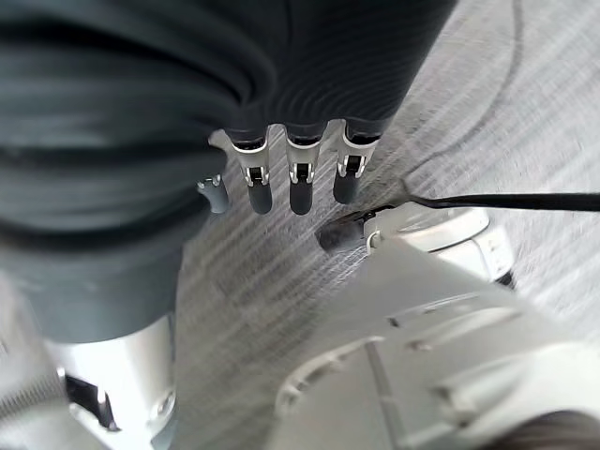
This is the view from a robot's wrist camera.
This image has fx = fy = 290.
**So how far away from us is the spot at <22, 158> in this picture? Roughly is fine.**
approximately 4 centimeters

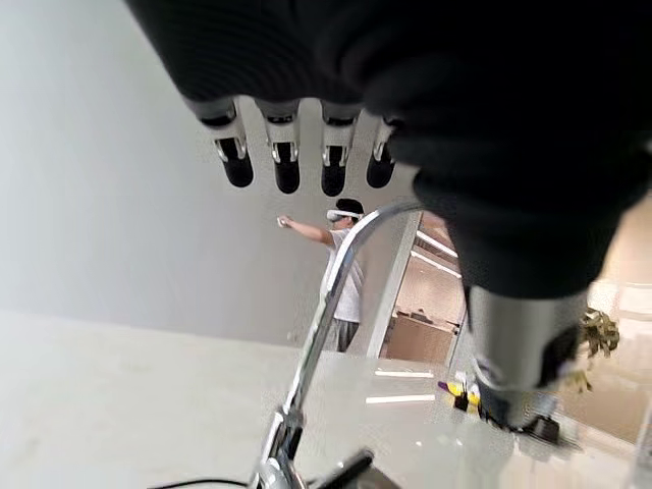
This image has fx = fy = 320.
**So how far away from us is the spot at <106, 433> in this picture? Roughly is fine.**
approximately 44 centimeters

